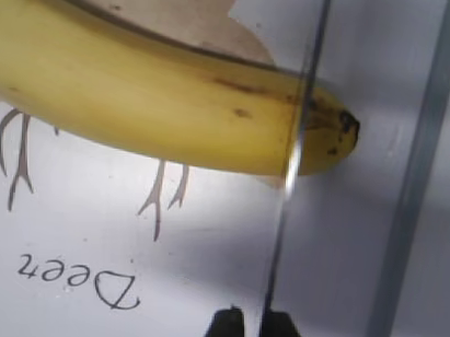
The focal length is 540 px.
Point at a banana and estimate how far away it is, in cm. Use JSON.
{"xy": [127, 90], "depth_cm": 14.5}
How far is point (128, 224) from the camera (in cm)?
18.9
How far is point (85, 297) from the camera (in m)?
0.195
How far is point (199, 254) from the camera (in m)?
0.190
